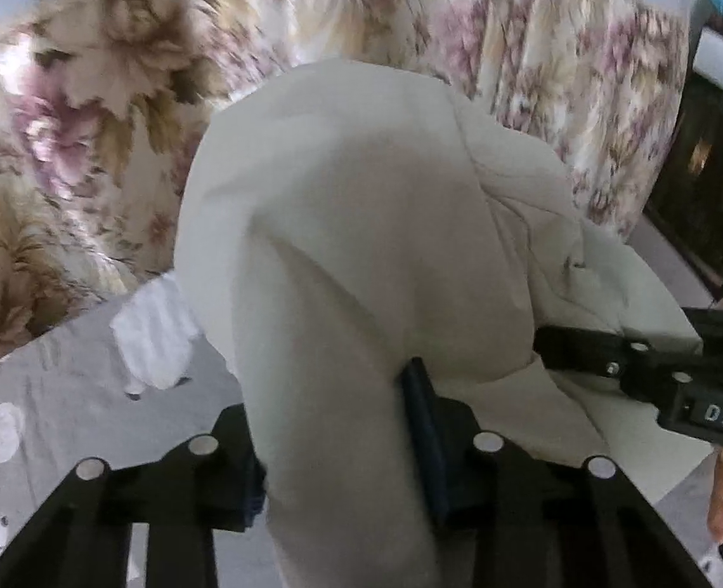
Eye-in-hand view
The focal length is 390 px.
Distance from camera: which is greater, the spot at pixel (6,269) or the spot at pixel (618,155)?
The spot at pixel (618,155)
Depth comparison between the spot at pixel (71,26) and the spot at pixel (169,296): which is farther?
The spot at pixel (169,296)
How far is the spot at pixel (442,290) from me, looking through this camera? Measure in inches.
Around 4.7 in
